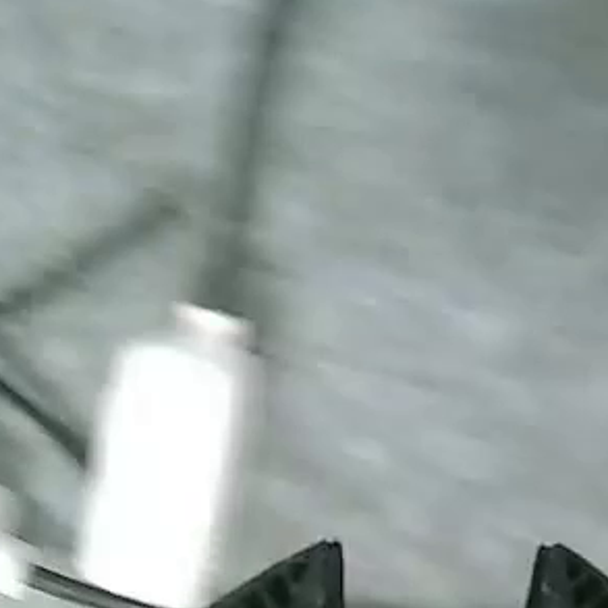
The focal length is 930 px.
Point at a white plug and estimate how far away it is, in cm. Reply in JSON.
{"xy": [181, 389], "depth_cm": 17.8}
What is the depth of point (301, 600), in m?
0.11
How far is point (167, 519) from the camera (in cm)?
19.1
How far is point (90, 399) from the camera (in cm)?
20.4
